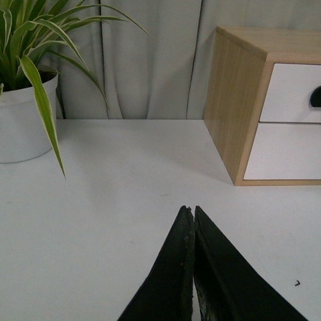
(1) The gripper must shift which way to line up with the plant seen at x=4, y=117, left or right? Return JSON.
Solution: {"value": "left"}
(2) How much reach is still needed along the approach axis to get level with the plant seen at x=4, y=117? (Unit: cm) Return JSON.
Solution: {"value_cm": 30.8}
